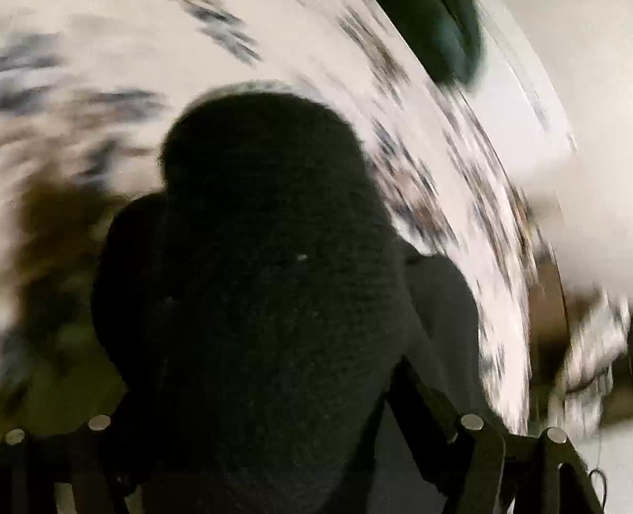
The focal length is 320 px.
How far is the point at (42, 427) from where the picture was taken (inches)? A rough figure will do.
3 inches.
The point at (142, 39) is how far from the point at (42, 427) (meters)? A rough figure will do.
0.26 meters.
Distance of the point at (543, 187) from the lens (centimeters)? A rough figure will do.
143 centimeters.
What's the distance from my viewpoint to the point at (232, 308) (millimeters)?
69 millimeters.
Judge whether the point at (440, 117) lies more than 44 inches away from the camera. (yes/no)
No.
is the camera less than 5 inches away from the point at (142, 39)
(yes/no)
No.
